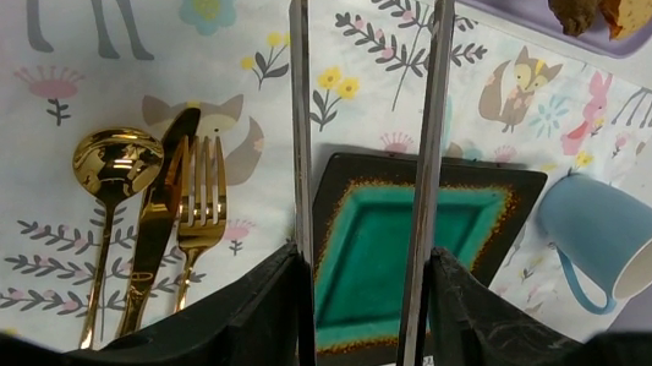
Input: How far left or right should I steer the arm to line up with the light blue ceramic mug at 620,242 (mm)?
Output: 201 mm right
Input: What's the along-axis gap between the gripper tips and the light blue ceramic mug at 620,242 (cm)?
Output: approx. 14 cm
